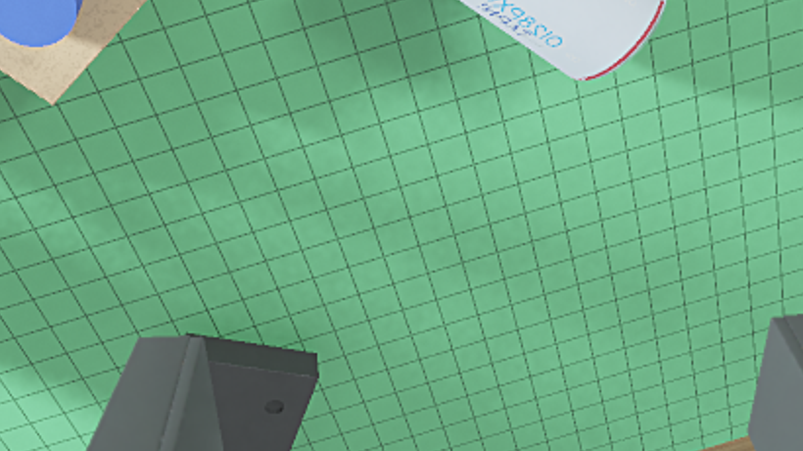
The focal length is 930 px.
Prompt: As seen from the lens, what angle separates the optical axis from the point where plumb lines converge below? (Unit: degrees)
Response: 36 degrees

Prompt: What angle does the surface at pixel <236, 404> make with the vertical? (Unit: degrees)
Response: 90 degrees

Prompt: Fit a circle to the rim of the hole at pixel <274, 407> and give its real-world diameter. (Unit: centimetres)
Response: 1cm

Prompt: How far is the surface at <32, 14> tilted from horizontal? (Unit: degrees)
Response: 0 degrees

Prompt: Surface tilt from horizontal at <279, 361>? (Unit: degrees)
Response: 89 degrees

